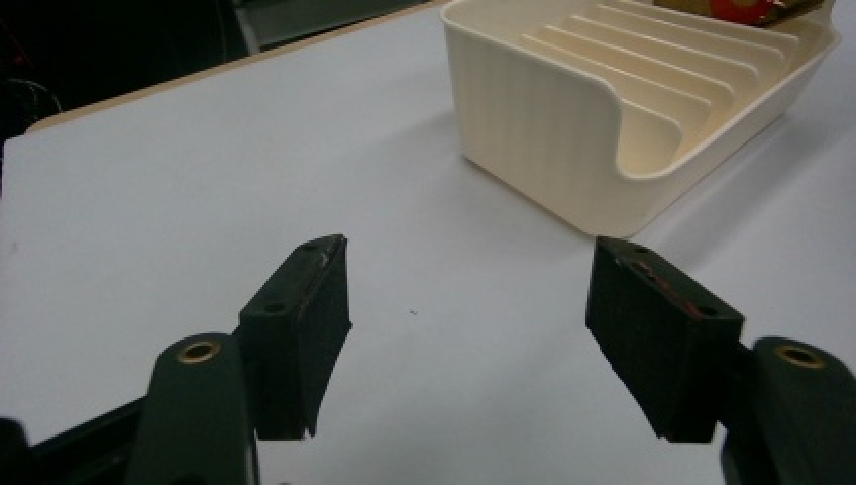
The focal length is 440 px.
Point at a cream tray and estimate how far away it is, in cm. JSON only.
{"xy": [584, 116], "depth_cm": 19.3}
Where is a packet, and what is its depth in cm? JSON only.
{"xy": [760, 19], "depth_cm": 28.9}
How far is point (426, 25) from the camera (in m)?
0.483
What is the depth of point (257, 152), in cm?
32.2
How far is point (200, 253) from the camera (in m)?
0.253
